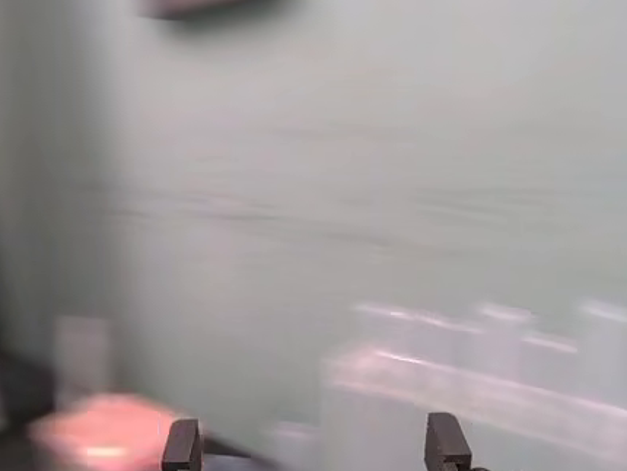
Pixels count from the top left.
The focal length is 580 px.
Along the camera's viewing axis, the pale green wall at (435,94) is 65.6 cm out.
The estimated depth of the spot at pixel (234,349) from the camera is 94.8 cm.
The estimated distance from the spot at pixel (490,174) to the spot at pixel (234,349) is 51.7 cm.
Out of the spot at pixel (18,248) and the spot at pixel (487,88), the one further from the camera is the spot at pixel (18,248).
The distance between the lens and the spot at pixel (557,78) is 57.9 cm.
Judging by eye, the spot at pixel (591,9) is 55.0 cm from the camera.
Measured in 3D, the distance from the spot at pixel (18,248) to the spot at pixel (591,9) is 127.3 cm.
The spot at pixel (12,82) lies at roughly 119.8 cm from the camera.
